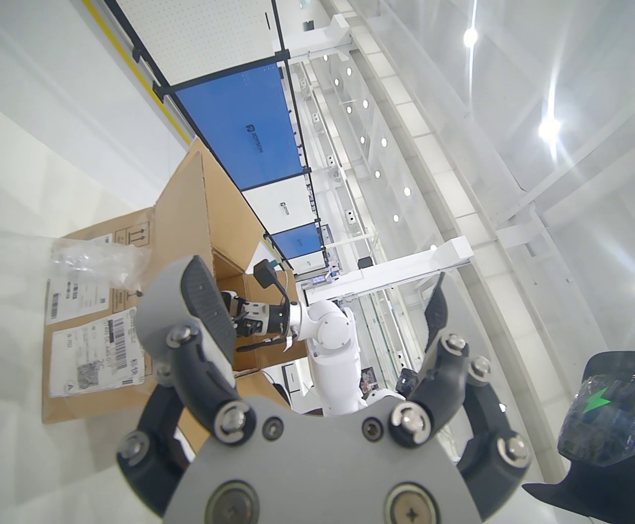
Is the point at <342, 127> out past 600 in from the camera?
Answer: No.
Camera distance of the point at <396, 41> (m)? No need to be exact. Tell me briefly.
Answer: The point at <396, 41> lies at roughly 5.67 m from the camera.
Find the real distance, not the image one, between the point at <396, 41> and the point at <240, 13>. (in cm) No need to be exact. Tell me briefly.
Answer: The distance separating the point at <396, 41> and the point at <240, 13> is roughly 608 cm.
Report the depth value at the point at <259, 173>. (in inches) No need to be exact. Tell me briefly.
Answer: The z-distance from the camera to the point at <259, 173> is 119 in.
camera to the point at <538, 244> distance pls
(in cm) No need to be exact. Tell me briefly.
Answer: The camera is separated from the point at <538, 244> by 407 cm.
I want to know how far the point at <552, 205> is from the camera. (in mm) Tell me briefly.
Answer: The range from the camera to the point at <552, 205> is 3710 mm.
